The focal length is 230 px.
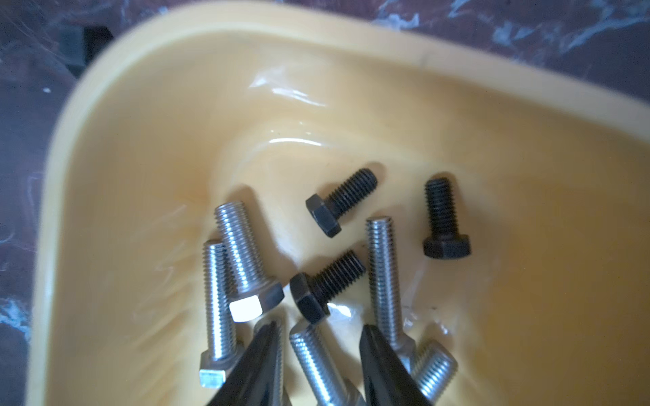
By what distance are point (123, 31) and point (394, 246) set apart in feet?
0.547

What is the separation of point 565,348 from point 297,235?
0.105 metres

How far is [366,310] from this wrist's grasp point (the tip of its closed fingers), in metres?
0.035

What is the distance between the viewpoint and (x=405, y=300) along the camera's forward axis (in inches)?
4.61

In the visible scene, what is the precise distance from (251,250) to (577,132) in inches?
4.35

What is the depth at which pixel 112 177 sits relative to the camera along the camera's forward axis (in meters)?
0.065

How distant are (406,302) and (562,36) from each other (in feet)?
0.429

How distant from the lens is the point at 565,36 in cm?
9.8

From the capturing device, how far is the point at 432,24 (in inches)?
4.03

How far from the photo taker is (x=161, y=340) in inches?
4.35

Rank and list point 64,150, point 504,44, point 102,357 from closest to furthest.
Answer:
point 64,150 → point 102,357 → point 504,44

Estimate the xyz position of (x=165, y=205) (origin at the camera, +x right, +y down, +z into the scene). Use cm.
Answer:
(-5.9, 0.0, 8.8)

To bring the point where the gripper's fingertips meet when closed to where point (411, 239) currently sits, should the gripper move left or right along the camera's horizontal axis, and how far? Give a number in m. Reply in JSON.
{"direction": "right", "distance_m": 0.046}

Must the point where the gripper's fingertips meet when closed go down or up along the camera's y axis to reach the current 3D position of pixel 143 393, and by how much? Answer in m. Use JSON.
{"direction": "down", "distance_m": 0.032}

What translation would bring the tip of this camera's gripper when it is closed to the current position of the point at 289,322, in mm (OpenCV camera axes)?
(-16, 9, 29)

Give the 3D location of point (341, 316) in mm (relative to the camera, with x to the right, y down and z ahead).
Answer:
(13, 56, 121)

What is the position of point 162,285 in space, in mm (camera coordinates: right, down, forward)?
(-68, 33, 101)

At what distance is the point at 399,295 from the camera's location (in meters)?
0.105

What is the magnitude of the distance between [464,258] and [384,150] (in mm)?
63

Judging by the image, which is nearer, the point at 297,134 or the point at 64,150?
the point at 64,150

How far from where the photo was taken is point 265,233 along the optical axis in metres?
0.118

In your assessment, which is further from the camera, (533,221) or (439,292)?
(439,292)

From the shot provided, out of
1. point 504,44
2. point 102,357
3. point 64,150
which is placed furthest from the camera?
point 504,44

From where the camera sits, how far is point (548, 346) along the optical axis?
3.13 inches

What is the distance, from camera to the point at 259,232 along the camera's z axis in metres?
0.119

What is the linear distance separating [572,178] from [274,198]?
0.105m
